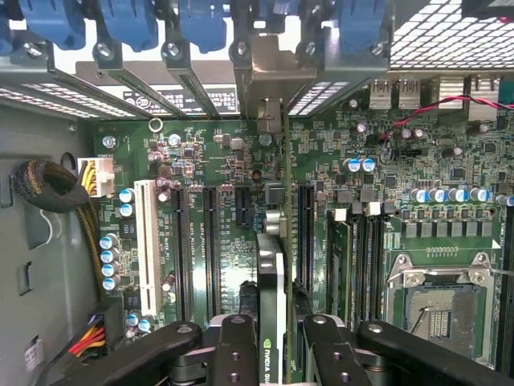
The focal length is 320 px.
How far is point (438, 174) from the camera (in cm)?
21.0
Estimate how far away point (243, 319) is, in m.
0.108
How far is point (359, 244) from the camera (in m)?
0.210
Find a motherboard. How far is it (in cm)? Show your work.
Position in the image: (389, 224)
Edge pixels: (103, 251), (505, 225)
Span in the image = sqrt((505 - 103)^2 + (251 - 225)^2) = 403 px
True span: about 26.9 cm
Distance from the camera = focal length * true span / span in the image = 320 * 26.9 / 403 = 21.4 cm
